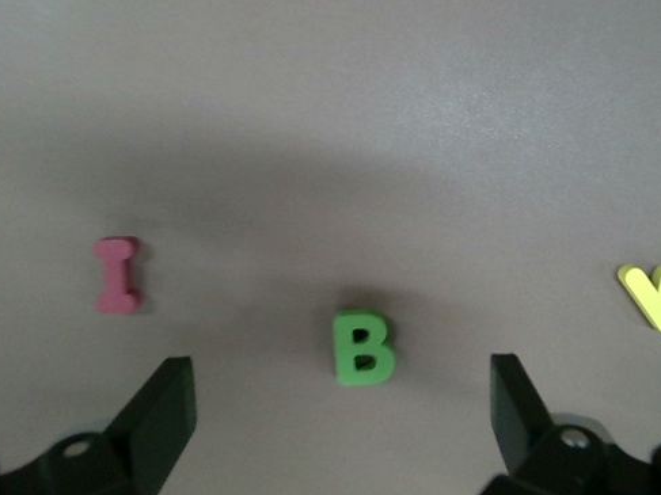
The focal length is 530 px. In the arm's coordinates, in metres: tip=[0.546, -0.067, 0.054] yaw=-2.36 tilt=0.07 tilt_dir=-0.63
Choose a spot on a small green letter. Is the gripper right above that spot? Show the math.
Small green letter: pixel (364, 354)
Spot straight below the gripper: (352, 309)
Error right in the image ≈ 0.004 m
Error up in the image ≈ -0.020 m
Image right, in the arm's axes = (cos(yaw), sin(yaw)) = (cos(-2.36), sin(-2.36)) = (-0.710, -0.704)
Image up, in the arm's axes = (-sin(yaw), cos(yaw)) = (0.704, -0.710)
Move = error right × image right + error up × image up = 0.004 × (-0.710, -0.704) + (-0.020) × (0.704, -0.710) = (-0.017, 0.011) m
New position = tip + move = (0.546, -0.067) + (-0.017, 0.011) = (0.529, -0.056) m
Distance to move = √((-0.017)² + 0.011²) = 0.02025 m
Lined up (within 0.02 m)? 0.02025 ≥ 0.02, so no
